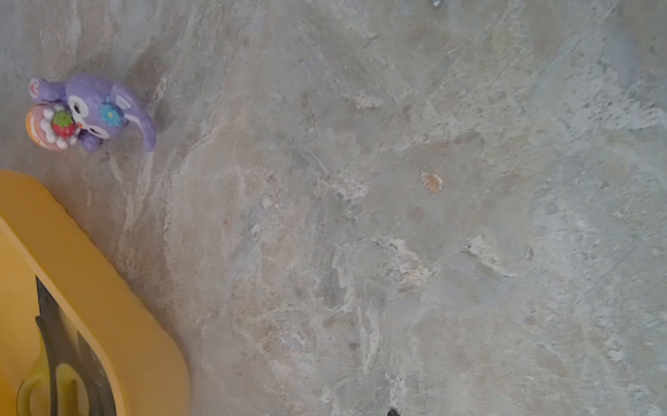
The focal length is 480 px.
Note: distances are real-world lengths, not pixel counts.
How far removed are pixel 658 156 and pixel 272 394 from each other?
21.9 centimetres

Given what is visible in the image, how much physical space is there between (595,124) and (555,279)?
0.206 feet

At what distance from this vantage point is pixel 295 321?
26.5 cm

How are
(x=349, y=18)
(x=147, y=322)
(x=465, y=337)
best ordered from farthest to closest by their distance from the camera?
1. (x=147, y=322)
2. (x=349, y=18)
3. (x=465, y=337)

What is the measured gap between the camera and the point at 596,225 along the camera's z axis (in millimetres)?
204

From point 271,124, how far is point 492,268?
0.140 meters

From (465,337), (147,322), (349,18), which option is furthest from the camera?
(147,322)

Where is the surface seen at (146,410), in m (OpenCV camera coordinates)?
(-0.101, 0.103, 0.248)

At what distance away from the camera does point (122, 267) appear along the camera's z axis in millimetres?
325

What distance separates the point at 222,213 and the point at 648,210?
0.217 meters

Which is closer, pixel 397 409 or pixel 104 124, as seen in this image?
pixel 397 409

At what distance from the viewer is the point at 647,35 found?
0.661ft

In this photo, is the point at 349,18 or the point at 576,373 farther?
the point at 349,18

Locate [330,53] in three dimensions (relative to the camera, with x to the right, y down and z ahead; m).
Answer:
(-0.002, -0.072, 0.263)

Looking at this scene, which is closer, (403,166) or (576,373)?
(576,373)

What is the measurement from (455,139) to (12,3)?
35.3cm

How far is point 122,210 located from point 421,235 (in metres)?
0.206

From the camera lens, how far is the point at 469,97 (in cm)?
23.0

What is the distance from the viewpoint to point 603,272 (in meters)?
0.201

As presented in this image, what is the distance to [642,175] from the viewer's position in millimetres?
198

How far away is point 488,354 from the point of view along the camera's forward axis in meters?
0.219

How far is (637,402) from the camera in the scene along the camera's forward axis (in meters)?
0.192

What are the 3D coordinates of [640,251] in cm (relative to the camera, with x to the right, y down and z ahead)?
(12.6, 1.8, 19.6)
